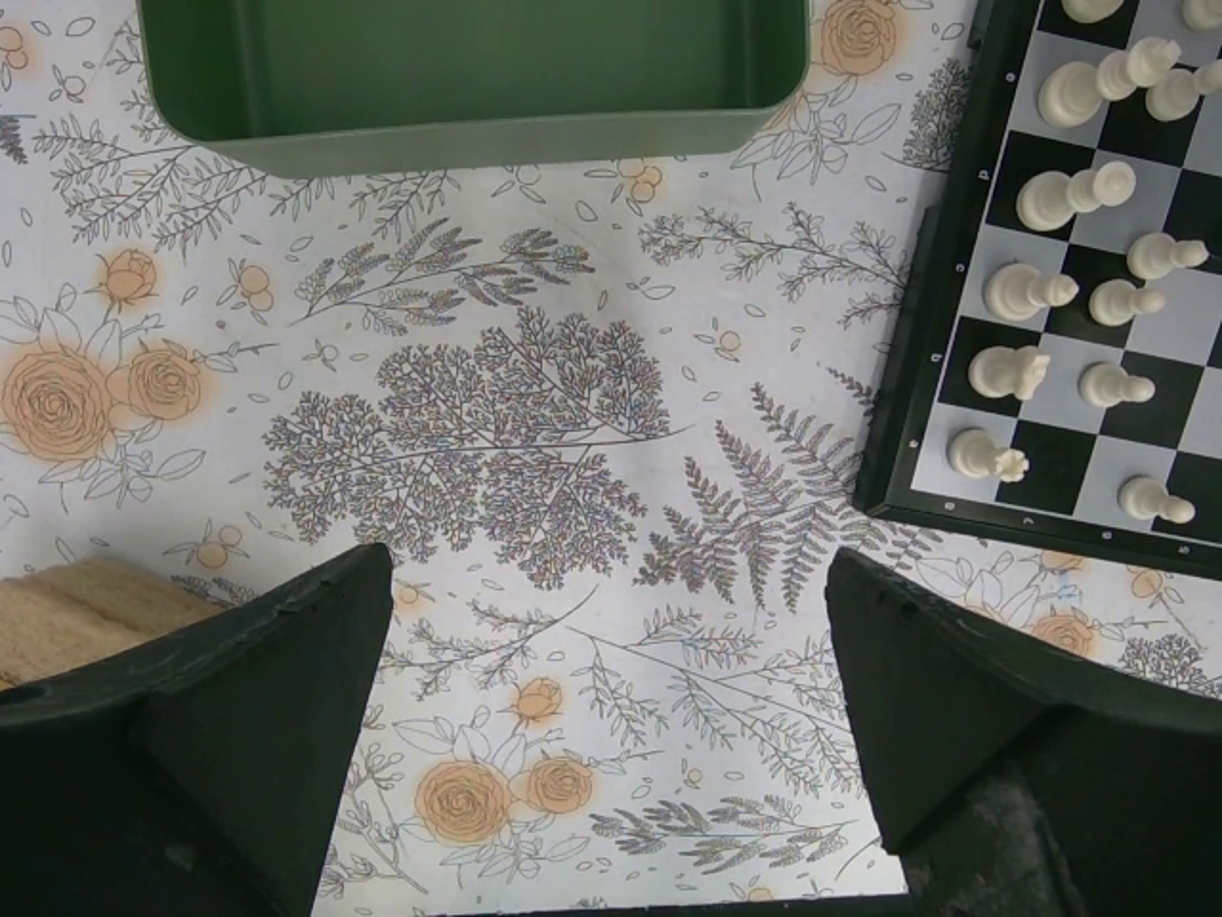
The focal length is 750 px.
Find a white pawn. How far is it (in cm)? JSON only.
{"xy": [1054, 199], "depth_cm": 24.8}
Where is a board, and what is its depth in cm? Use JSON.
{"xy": [1083, 449], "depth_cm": 27.3}
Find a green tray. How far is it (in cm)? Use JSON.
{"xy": [294, 86], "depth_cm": 25.6}
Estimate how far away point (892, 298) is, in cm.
27.7
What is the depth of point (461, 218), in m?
0.267
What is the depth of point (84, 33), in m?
0.253
